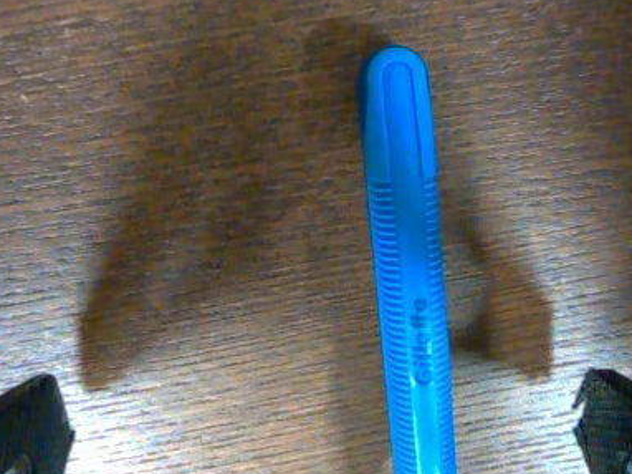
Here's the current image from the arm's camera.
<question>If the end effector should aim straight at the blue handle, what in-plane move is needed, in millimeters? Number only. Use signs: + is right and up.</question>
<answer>[13, 26]</answer>
